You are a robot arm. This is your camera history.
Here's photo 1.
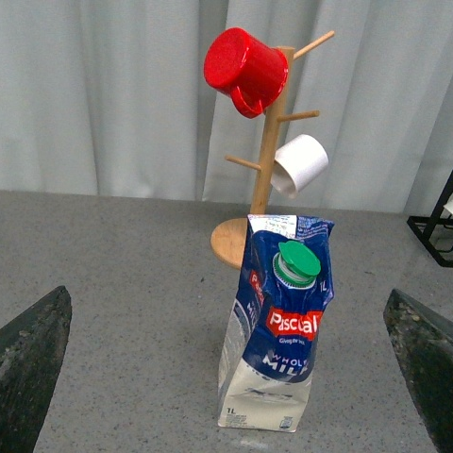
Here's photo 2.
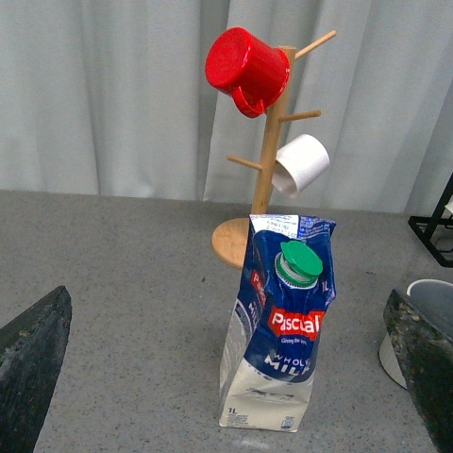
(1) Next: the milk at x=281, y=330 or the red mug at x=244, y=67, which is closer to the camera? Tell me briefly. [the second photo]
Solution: Going with the milk.
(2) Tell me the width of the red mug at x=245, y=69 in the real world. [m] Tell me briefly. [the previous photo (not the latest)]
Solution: Something like 0.093 m.
